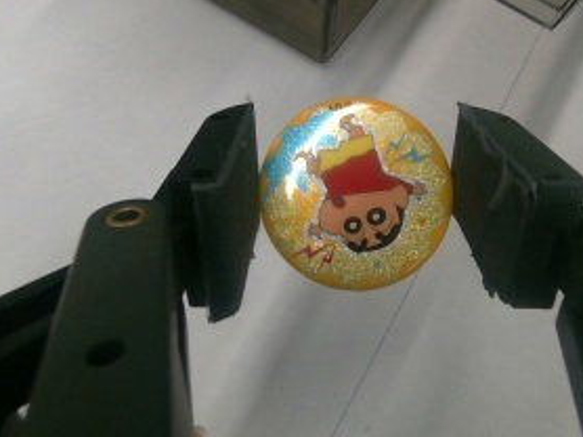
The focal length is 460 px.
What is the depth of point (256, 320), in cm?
15.7
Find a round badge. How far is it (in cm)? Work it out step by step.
Location: (353, 175)
Opposite edges: (355, 97), (355, 288)
Apparent size = 288 − 97 = 191 px
Actual size ≈ 4.0 cm
Distance = focal length × actual size / apparent size = 460 × 4.0 / 191 = 9.6 cm
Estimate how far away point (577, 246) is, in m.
0.075
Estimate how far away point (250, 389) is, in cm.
14.9
